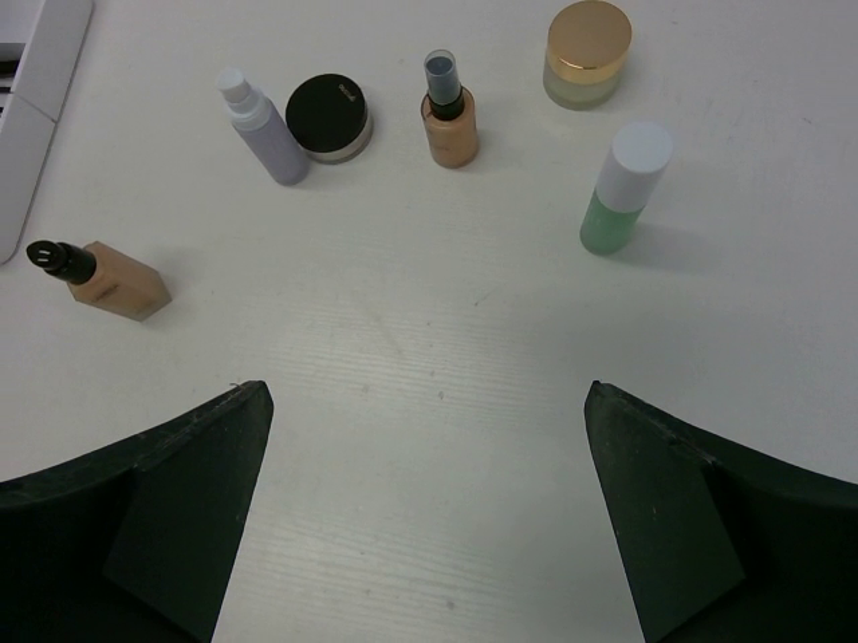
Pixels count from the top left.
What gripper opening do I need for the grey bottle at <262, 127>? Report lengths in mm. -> ~29 millimeters
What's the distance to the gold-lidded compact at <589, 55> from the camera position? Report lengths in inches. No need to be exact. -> ~14 inches
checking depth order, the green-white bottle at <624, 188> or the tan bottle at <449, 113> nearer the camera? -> The green-white bottle
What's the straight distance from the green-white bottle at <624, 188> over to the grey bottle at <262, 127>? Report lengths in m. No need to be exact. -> ~0.23 meters
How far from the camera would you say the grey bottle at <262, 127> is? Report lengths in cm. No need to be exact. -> ~34 centimeters
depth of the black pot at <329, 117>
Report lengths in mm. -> ~391 millimeters
